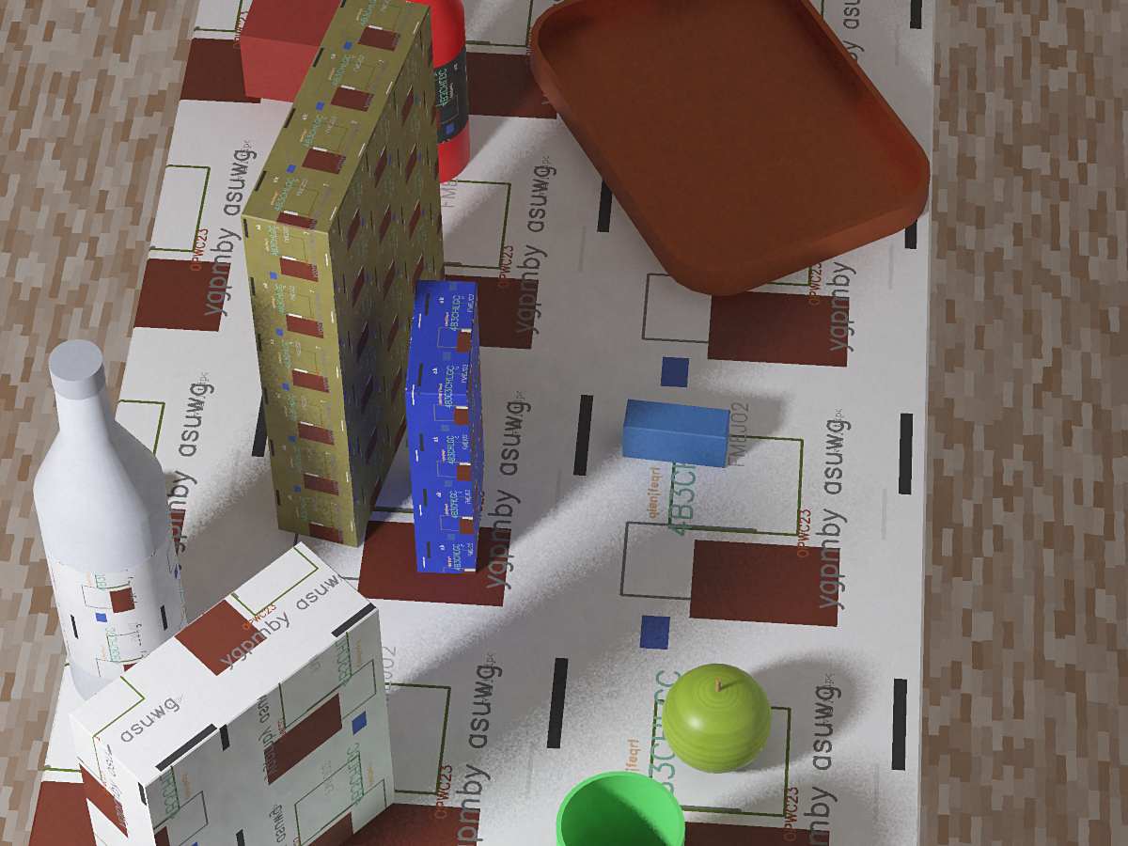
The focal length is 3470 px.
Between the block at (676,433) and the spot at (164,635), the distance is thirty-six centimetres.
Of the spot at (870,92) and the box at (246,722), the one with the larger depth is the spot at (870,92).
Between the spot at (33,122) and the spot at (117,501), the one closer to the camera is the spot at (117,501).
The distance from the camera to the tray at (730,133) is two hundred forty-four centimetres.
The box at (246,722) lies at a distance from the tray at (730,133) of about seventy-one centimetres.
